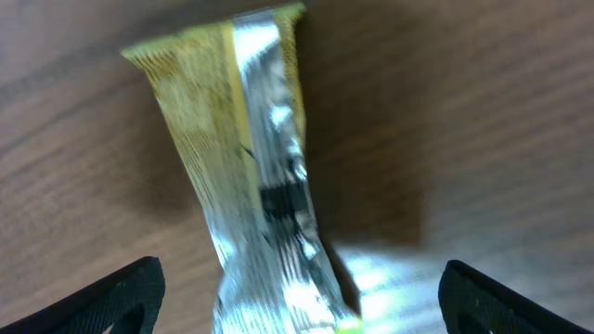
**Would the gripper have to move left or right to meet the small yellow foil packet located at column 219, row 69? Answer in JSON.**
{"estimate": "left"}

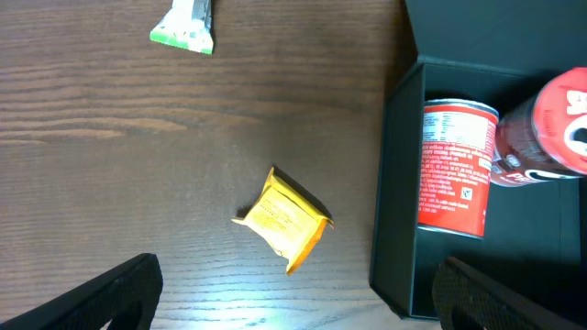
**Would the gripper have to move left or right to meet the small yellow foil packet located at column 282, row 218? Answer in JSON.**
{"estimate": "left"}

